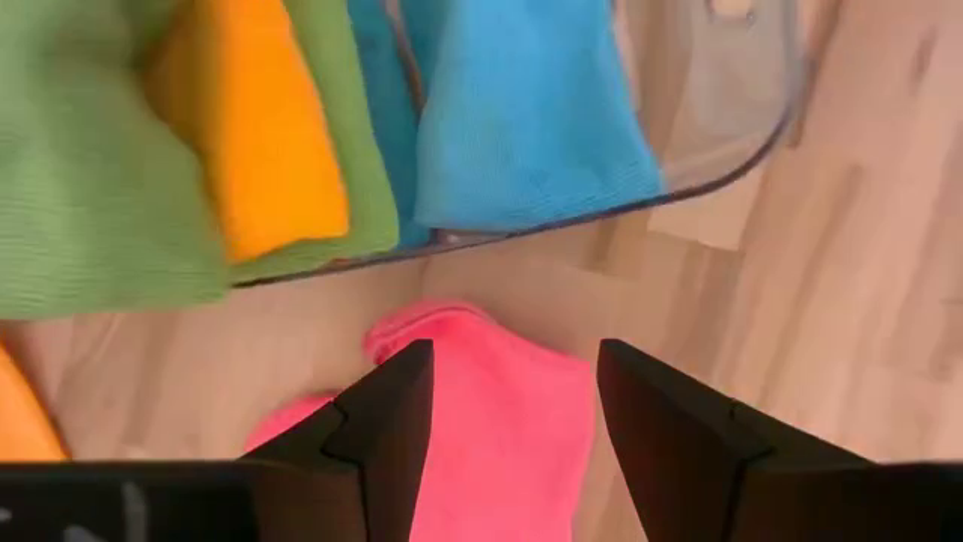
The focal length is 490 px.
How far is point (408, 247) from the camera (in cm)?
22.5
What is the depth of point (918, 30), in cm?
21.1
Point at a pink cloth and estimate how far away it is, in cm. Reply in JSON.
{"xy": [513, 413], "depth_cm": 19.8}
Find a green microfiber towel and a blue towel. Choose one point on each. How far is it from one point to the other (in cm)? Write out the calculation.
Green microfiber towel: pixel (109, 232), depth ≈ 12.4 cm
Blue towel: pixel (536, 158), depth ≈ 18.2 cm
Difference across the image ≈ 12.0 cm
Depth difference = 18.2 - 12.4 = 5.8 cm
Total distance = √(difference across the image² + depth difference²) = √(12.0² + 5.8²) = 13.3 cm
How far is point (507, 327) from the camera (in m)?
0.23
